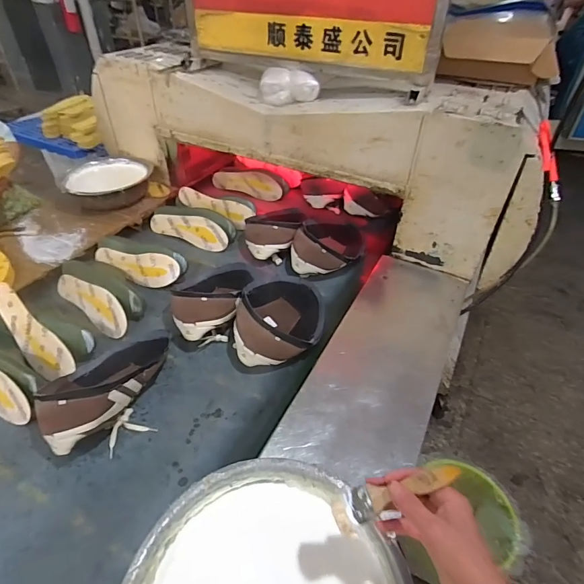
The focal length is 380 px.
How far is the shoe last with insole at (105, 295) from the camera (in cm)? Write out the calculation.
Edge pixels: (69, 260), (136, 320)
Physical size ~ 22.2 cm
Apparent size = sqrt((136 - 69)**2 + (320 - 260)**2) = 90 px
Distance = focal length * physical size / apparent size = 380 * 22.2 / 90 = 93.7 cm
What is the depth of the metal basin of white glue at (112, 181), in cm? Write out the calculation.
Edge pixels: (62, 184), (148, 184)
Physical size ~ 27.7 cm
Apparent size = 148 - 62 = 86 px
Distance = focal length * physical size / apparent size = 380 * 27.7 / 86 = 122.4 cm
